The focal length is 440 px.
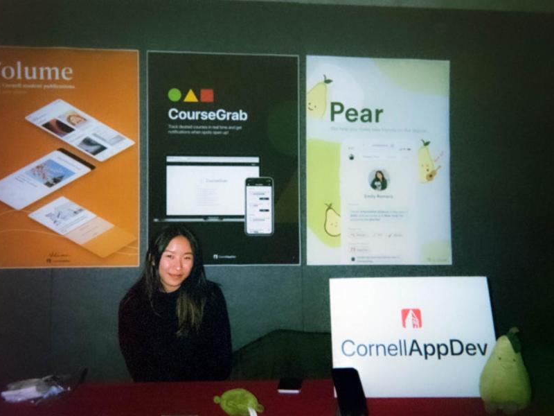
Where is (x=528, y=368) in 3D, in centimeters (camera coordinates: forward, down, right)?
(208, 77, 120)

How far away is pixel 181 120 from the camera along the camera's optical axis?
201 cm

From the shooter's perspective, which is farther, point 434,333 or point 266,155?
point 266,155

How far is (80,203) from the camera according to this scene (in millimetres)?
1977

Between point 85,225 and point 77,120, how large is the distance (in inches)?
18.7

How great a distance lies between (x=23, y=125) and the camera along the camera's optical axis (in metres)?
1.97

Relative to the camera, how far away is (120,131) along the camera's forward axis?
6.56ft

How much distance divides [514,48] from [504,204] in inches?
30.6

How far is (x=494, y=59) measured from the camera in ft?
7.02

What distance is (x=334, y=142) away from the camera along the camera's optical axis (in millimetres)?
2062

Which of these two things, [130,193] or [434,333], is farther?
[130,193]

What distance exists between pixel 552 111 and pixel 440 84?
1.93ft

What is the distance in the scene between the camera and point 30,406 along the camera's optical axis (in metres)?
1.54

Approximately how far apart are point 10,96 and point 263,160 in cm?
116

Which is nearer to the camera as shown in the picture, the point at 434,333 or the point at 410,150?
the point at 434,333

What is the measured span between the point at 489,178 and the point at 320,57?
1.00 meters

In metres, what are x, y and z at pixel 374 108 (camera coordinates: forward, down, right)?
(2.08, -0.47, 0.46)

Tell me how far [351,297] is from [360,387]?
1.16 ft

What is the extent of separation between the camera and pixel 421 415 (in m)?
1.46

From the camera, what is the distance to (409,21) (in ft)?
6.91

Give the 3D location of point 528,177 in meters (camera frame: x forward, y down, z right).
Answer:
(2.13, -0.15, 1.23)
